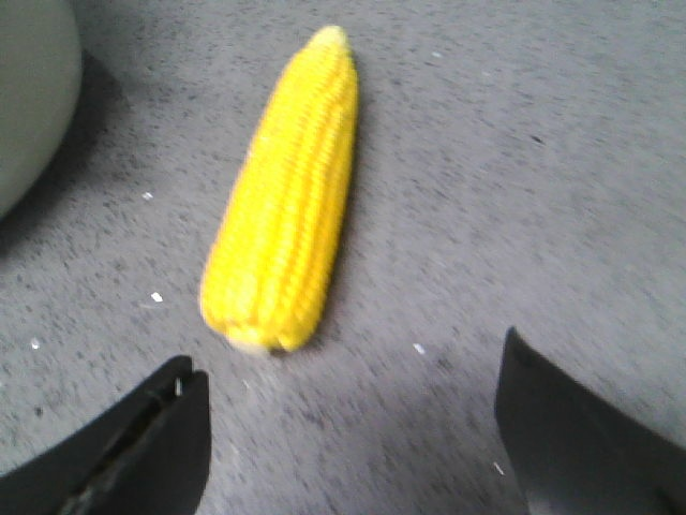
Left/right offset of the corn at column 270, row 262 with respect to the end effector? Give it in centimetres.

The arm's lateral step to align the jaws with the corn at column 270, row 262 is 3.2 cm left.

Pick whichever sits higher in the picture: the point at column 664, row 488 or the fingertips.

In the picture, the fingertips appear higher than the point at column 664, row 488.

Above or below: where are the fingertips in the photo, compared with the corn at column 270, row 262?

In the photo, the fingertips are below the corn at column 270, row 262.

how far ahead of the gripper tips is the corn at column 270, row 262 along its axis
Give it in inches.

Moving straight along its axis, the tool tip reaches the level of the corn at column 270, row 262 after 3.9 in.

